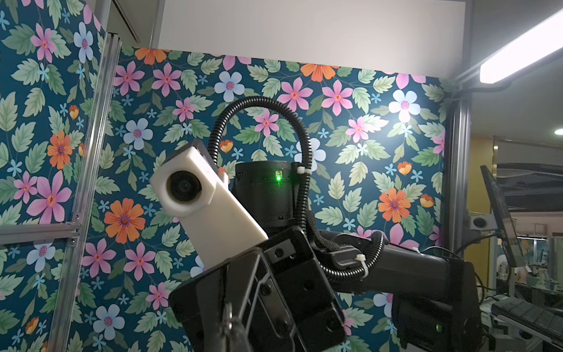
Pixel (83, 165) further away than pixel (199, 47)?
Answer: No
From this vantage point, how far off is pixel (338, 54)?
Answer: That's 886 mm.
Check which of pixel (180, 97) and pixel (414, 7) is farther from the camera.
Answer: I think pixel (414, 7).
the depth at pixel (289, 4)?
Answer: Close to 896 mm.
Give the depth of pixel (437, 125) relative to the camera.
Answer: 858 mm, roughly.
I need the actual distance from pixel (289, 4) to pixel (414, 7), not the on-screen one.
Answer: I'd say 387 mm.
